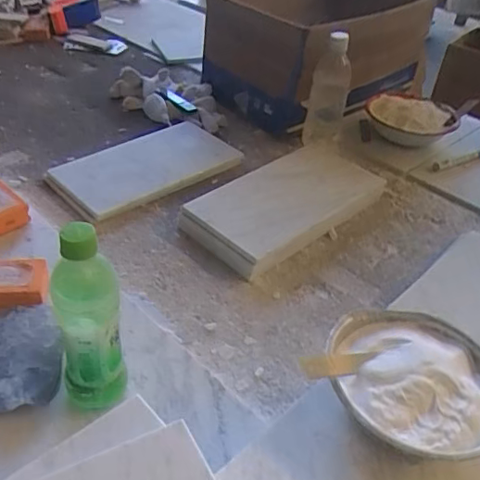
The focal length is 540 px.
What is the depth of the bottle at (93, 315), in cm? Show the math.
Edges: (78, 221), (95, 409)
Physical size ≈ 17.1 cm
Size in the image = sqrt((95 - 78)^2 + (409 - 221)^2) = 189 px
Distance = focal length * physical size / size in the image = 540 * 17.1 / 189 = 48.9 cm
